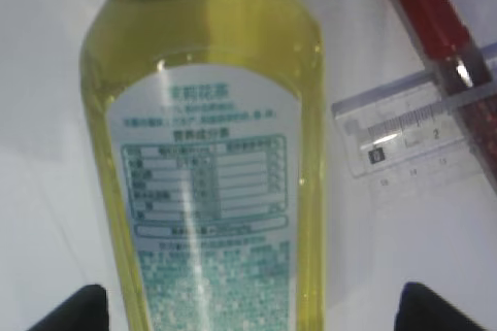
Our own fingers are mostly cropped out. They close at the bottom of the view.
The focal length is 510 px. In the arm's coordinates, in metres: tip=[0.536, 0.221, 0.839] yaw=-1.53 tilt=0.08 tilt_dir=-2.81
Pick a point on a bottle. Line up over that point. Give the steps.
Bottle: pixel (200, 60)
Spot straight below the gripper: (252, 289)
Offset right in the image ≈ -0.012 m
Offset up in the image ≈ 0.058 m
Image right, in the arm's axes = (cos(yaw), sin(yaw)) = (cos(-1.53), sin(-1.53)) = (0.041, -0.999)
Image up, in the arm's axes = (-sin(yaw), cos(yaw)) = (0.999, 0.041)
Move = offset right × image right + offset up × image up = -0.012 × (0.041, -0.999) + 0.058 × (0.999, 0.041) = (0.057, 0.014) m
New position = tip + move = (0.536, 0.221) + (0.057, 0.014) = (0.593, 0.235) m
Distance to move = √(0.057² + 0.014²) = 0.059 m
Already lined up (within 0.02 m)? 0.059 ≥ 0.02, so no
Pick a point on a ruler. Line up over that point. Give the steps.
Ruler: pixel (406, 147)
Spot straight below the gripper: (252, 289)
Offset right in the image ≈ 0.054 m
Offset up in the image ≈ 0.017 m
Image right, in the arm's axes = (cos(yaw), sin(yaw)) = (cos(-1.53), sin(-1.53)) = (0.041, -0.999)
Image up, in the arm's axes = (-sin(yaw), cos(yaw)) = (0.999, 0.041)
Move = offset right × image right + offset up × image up = 0.054 × (0.041, -0.999) + 0.017 × (0.999, 0.041) = (0.019, -0.053) m
New position = tip + move = (0.536, 0.221) + (0.019, -0.053) = (0.555, 0.168) m
Distance to move = √(0.019² + (-0.053)²) = 0.056 m
Already lined up (within 0.02 m)? 0.056 ≥ 0.02, so no
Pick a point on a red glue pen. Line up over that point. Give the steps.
Red glue pen: pixel (487, 122)
Spot straight below the gripper: (252, 289)
Offset right in the image ≈ 0.078 m
Offset up in the image ≈ 0.027 m
Image right, in the arm's axes = (cos(yaw), sin(yaw)) = (cos(-1.53), sin(-1.53)) = (0.041, -0.999)
Image up, in the arm's axes = (-sin(yaw), cos(yaw)) = (0.999, 0.041)
Move = offset right × image right + offset up × image up = 0.078 × (0.041, -0.999) + 0.027 × (0.999, 0.041) = (0.030, -0.077) m
New position = tip + move = (0.536, 0.221) + (0.030, -0.077) = (0.566, 0.144) m
Distance to move = √(0.030² + (-0.077)²) = 0.083 m
Already lined up (within 0.02 m)? 0.083 ≥ 0.02, so no
